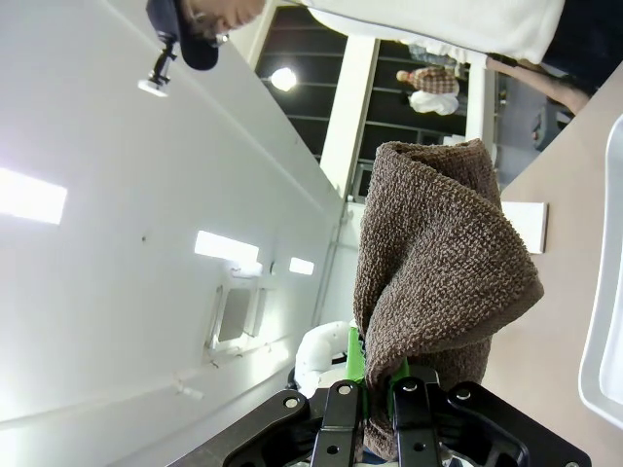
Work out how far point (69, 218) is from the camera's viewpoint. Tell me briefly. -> I'd say 1.49 metres.
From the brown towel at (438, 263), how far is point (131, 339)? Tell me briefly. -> About 2.31 metres, straight-line.
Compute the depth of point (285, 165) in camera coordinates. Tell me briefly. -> The depth is 3.84 metres.
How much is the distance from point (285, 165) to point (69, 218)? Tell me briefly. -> Just about 2.64 metres.
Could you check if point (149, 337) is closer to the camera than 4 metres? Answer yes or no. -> yes
